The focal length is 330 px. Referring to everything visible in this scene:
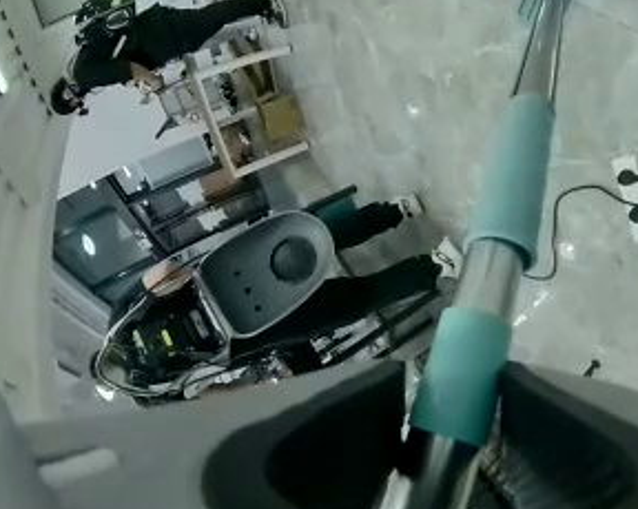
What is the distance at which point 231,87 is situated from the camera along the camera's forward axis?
14.828 feet

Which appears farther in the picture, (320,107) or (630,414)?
(320,107)

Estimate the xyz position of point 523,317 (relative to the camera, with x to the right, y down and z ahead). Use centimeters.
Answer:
(73.8, 26.5, 109.3)

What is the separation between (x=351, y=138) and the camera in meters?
1.88

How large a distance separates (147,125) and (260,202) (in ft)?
8.32

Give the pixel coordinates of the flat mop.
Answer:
(506, 191)

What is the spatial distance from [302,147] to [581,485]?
3.07m

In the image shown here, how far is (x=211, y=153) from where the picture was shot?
6.19m

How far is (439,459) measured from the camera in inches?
3.19

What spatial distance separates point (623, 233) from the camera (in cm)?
53.0

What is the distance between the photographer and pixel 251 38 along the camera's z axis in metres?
3.30

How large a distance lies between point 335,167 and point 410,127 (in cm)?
132.1

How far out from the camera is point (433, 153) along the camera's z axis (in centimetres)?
114.6

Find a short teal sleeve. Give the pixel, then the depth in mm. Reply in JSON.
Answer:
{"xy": [461, 377], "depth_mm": 91}

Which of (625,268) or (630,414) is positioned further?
(625,268)

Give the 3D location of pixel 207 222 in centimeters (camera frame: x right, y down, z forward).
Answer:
(-226.7, -60.3, 711.7)

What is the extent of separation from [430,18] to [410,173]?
27.42 inches

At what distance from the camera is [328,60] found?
1668 mm

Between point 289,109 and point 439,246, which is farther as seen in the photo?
point 289,109
